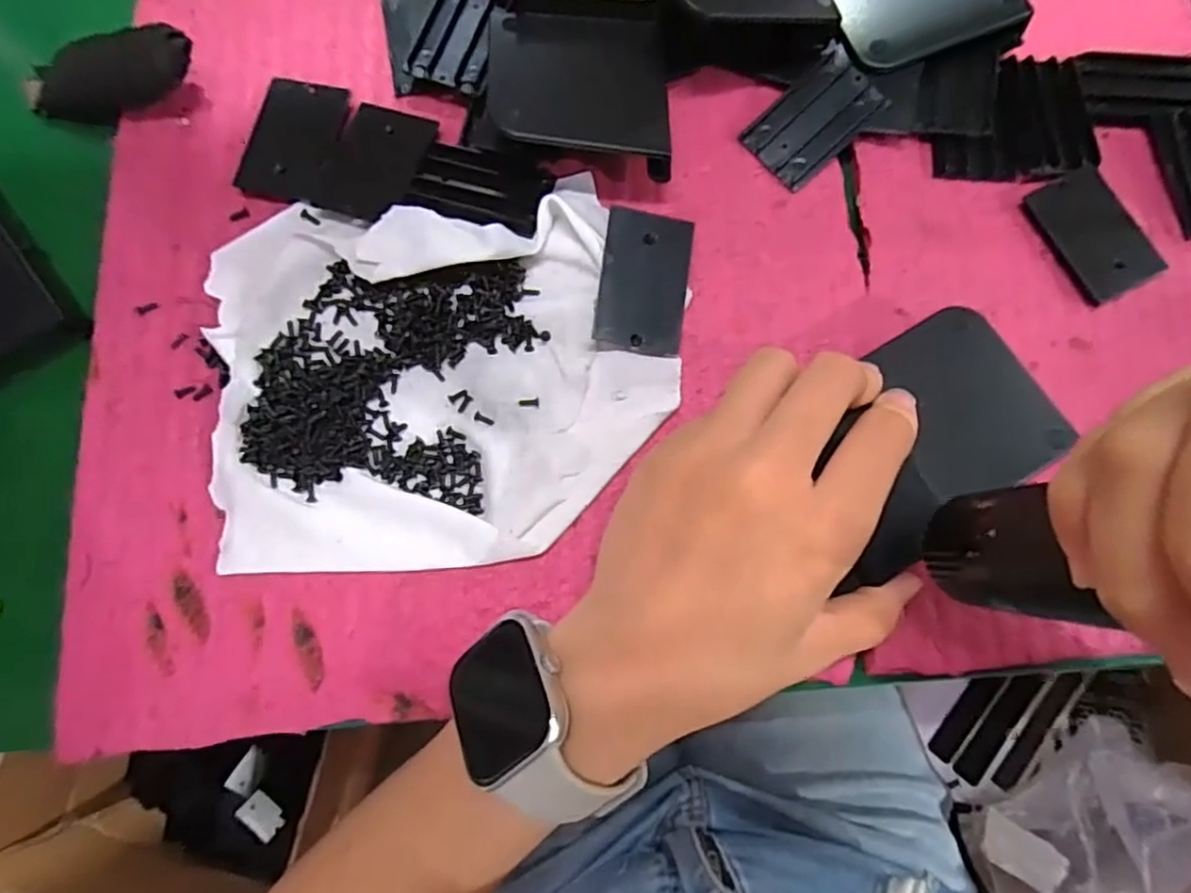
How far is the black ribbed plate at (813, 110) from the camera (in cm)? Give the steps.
Opposite edges: (764, 168), (866, 74)
Physical size ≈ 6.0 cm
Apparent size = √((866 - 764)² + (168 - 74)²) = 139 px
Focal length ≈ 670 px
Distance from the camera = focal length · physical size / apparent size = 670 · 6.0 / 139 = 28.9 cm
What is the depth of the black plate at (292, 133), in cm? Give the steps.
Opposite edges: (317, 84), (272, 201)
Physical size ≈ 5.4 cm
Apparent size = √((317 - 272)² + (201 - 84)²) = 125 px
Distance from the camera = focal length · physical size / apparent size = 670 · 5.4 / 125 = 28.9 cm
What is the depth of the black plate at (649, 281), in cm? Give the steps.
Opposite edges: (653, 213), (633, 352)
Physical size ≈ 5.7 cm
Apparent size = √((653 - 633)² + (352 - 213)²) = 140 px
Distance from the camera = focal length · physical size / apparent size = 670 · 5.7 / 140 = 27.3 cm
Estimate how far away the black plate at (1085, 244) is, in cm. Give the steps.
Opposite edges: (1051, 181), (1128, 291)
Physical size ≈ 5.7 cm
Apparent size = √((1128 - 1051)² + (291 - 181)²) = 134 px
Distance from the camera = focal length · physical size / apparent size = 670 · 5.7 / 134 = 28.5 cm
